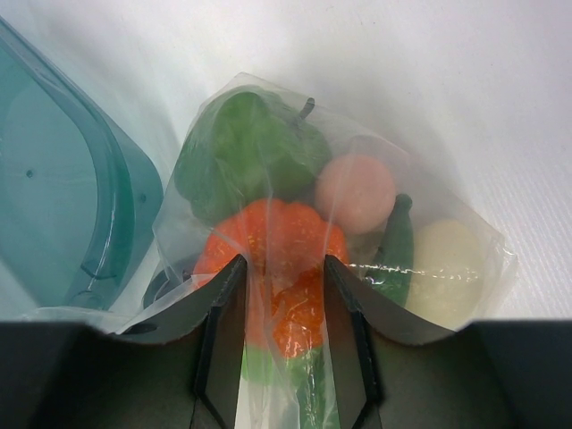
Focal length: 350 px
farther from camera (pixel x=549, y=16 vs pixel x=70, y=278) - Pixel x=70, y=278
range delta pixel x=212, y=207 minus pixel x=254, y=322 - 3.3 centimetres
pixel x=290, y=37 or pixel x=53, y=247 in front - Pixel x=290, y=37
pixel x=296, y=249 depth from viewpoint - 15.1 centimetres
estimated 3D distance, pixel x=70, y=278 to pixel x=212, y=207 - 22.8 centimetres
